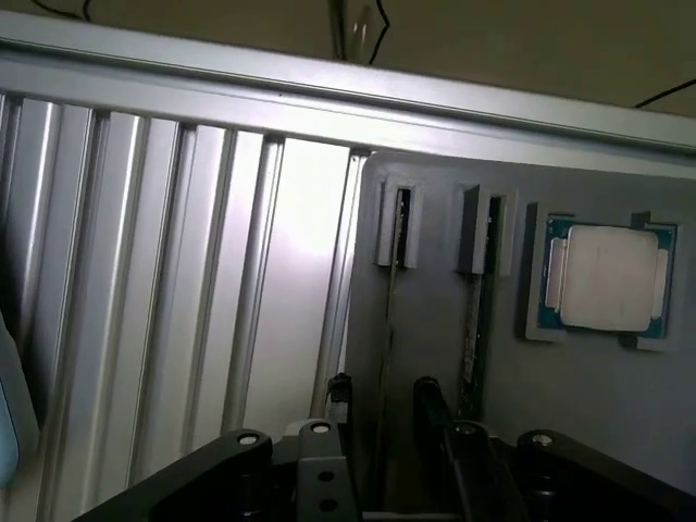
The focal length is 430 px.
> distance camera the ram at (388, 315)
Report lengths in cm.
18.2cm
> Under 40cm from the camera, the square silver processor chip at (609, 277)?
yes
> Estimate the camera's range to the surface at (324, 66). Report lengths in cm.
19.1cm
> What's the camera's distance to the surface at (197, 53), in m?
0.190m
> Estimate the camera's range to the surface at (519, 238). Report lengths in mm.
181mm
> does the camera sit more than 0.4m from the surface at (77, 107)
no
